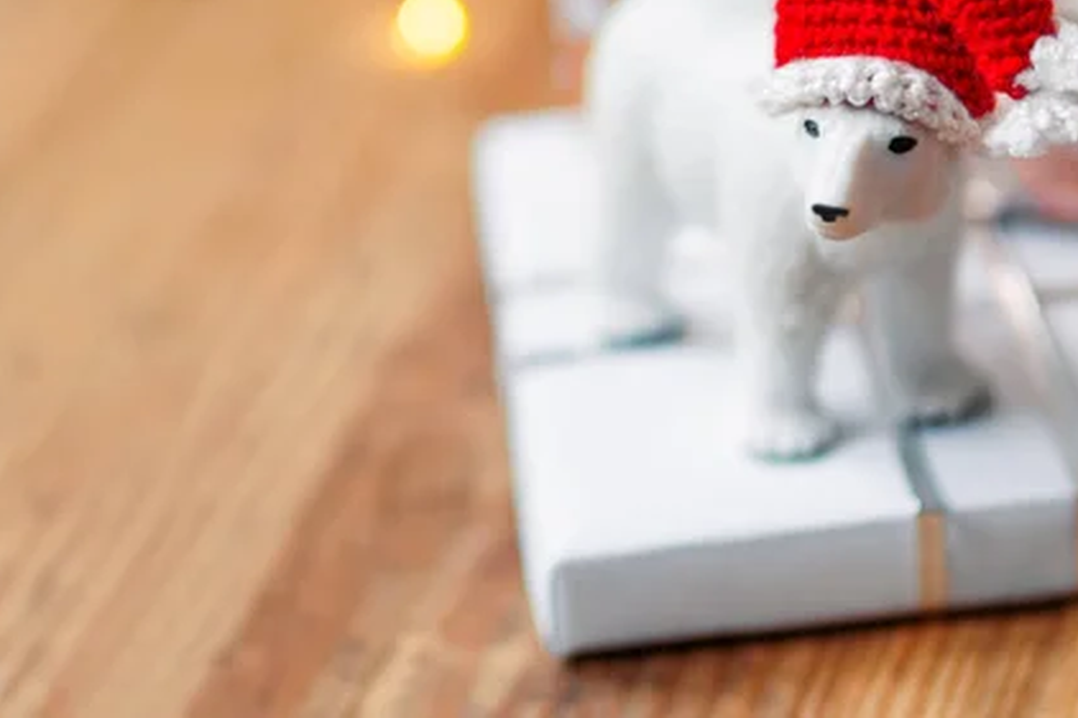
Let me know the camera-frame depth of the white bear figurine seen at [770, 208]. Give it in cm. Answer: about 52.6 cm
